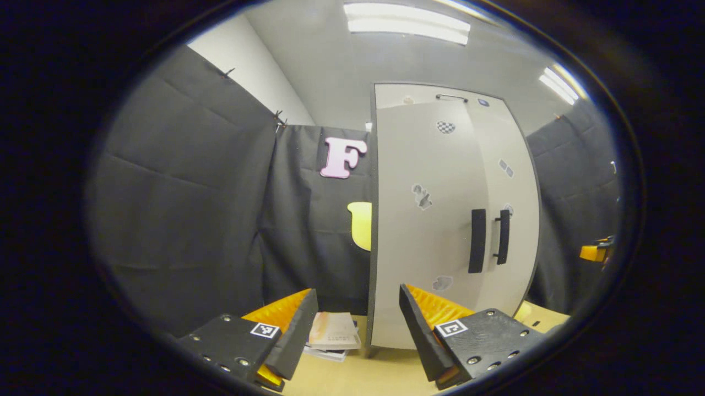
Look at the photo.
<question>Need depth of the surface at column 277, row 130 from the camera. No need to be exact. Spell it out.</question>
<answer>One hundred fourteen centimetres.</answer>
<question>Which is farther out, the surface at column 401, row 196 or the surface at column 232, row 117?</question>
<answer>The surface at column 232, row 117.</answer>
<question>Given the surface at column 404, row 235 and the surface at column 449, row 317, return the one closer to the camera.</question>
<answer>The surface at column 449, row 317.</answer>
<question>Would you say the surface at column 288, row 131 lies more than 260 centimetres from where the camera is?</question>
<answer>No.</answer>
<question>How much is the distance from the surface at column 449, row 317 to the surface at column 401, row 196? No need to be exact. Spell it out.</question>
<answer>Thirty-six centimetres.</answer>
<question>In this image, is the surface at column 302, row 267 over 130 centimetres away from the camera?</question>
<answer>No.</answer>
